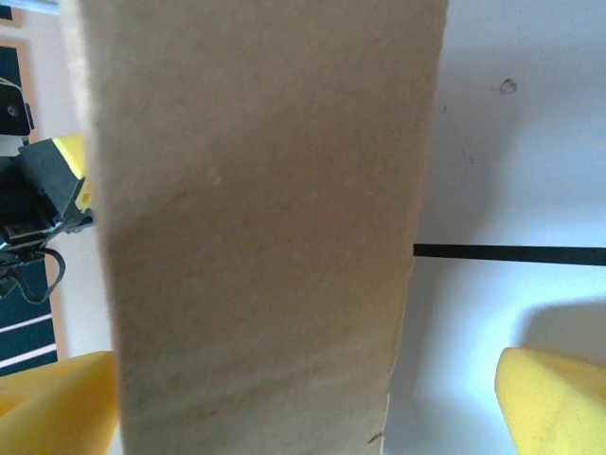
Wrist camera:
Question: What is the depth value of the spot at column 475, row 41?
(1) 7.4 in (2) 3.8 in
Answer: 2

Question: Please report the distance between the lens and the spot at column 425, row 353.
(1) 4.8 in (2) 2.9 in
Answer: 1

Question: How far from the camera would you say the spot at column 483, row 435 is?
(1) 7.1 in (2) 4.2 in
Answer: 2

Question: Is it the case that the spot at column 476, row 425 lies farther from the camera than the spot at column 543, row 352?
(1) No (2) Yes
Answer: 2

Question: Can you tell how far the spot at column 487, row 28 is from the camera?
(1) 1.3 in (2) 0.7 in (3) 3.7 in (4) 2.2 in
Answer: 3

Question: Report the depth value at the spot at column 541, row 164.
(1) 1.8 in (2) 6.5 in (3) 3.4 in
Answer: 3

